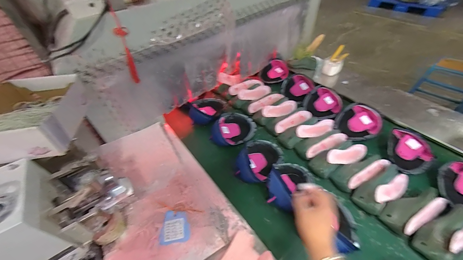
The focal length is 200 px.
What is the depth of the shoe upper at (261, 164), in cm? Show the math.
Opposite edges: (235, 160), (282, 160)
Real size ≈ 16.9 cm
Apparent size = 282 − 235 = 47 px
Distance from the camera = focal length × real size / apparent size = 200 × 16.9 / 47 = 71.9 cm
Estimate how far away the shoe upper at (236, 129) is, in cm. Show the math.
Opposite edges: (211, 129), (256, 129)
Real size ≈ 19.3 cm
Apparent size = 256 − 211 = 45 px
Distance from the camera = focal length × real size / apparent size = 200 × 19.3 / 45 = 85.8 cm
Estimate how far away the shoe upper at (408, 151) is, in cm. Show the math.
Opposite edges: (388, 156), (434, 156)
Real size ≈ 17.0 cm
Apparent size = 434 − 388 = 46 px
Distance from the camera = focal length × real size / apparent size = 200 × 17.0 / 46 = 73.9 cm
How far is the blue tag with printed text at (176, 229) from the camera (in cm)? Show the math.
Opposite edges: (170, 210), (169, 244)
Real size ≈ 9.7 cm
Apparent size = √((170 − 169)² + (244 − 210)²) = 34 px
Distance from the camera = focal length × real size / apparent size = 200 × 9.7 / 34 = 57.1 cm
